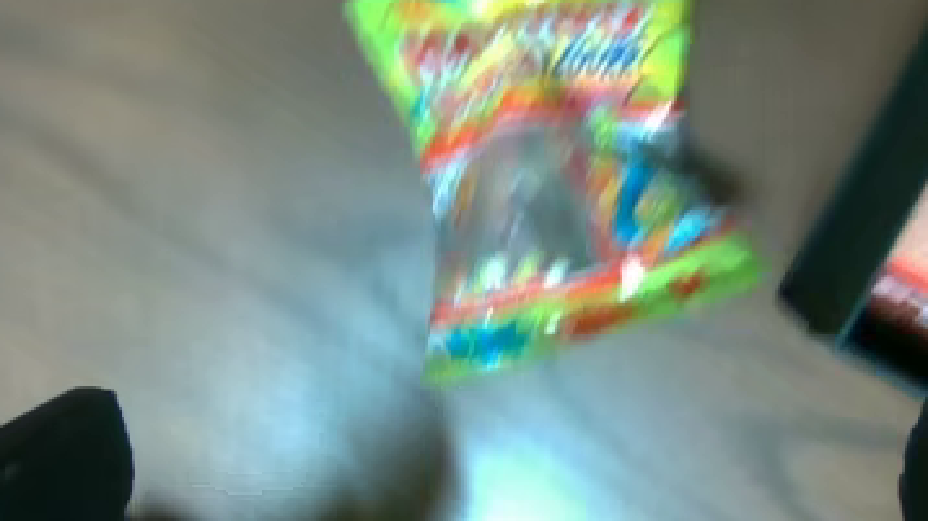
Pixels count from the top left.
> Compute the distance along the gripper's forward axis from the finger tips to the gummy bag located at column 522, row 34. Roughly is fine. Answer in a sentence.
Looking down the gripper's axis, the fingertips are behind the gummy bag by 0.27 metres.
